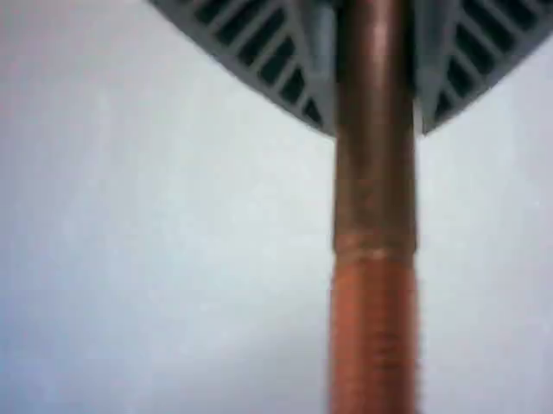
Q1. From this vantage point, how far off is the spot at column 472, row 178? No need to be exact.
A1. 19 cm

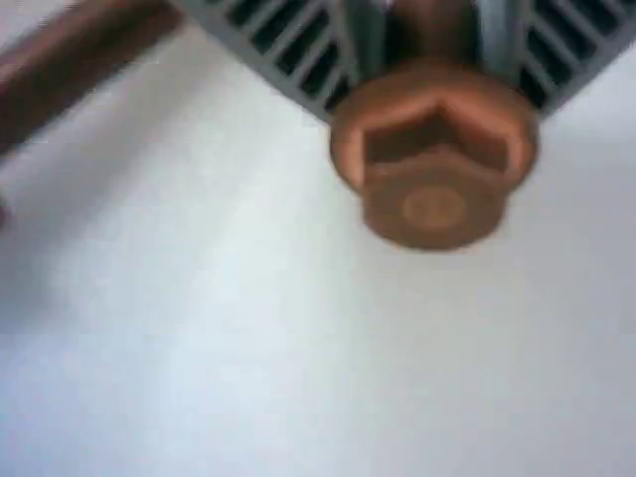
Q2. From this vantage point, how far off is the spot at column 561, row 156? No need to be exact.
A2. 13 cm

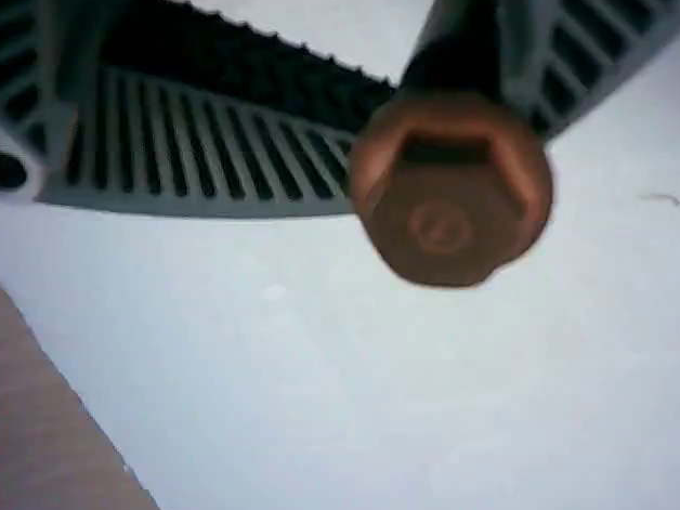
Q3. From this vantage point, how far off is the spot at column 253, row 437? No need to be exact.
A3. 21 cm

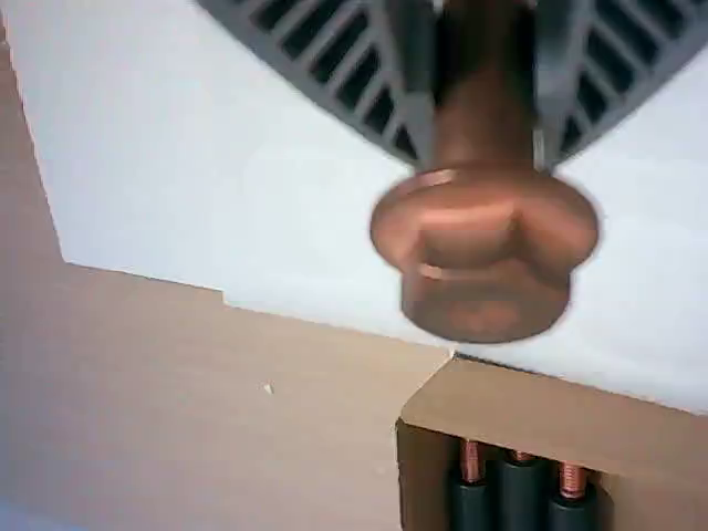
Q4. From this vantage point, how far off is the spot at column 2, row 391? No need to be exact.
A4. 26 cm

